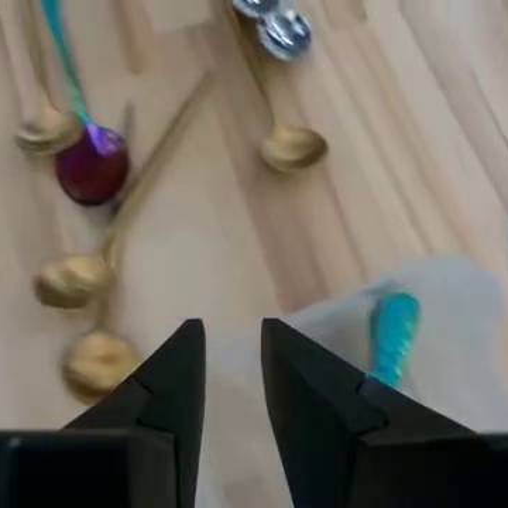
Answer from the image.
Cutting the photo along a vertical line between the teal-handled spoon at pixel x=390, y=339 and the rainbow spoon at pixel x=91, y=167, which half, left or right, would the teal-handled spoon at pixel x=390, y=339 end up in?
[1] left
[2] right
[2] right
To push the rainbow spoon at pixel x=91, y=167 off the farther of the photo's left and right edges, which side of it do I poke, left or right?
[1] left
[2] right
[1] left
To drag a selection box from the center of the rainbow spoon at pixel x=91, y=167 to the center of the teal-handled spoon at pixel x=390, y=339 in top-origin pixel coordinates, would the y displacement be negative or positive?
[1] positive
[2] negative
[1] positive
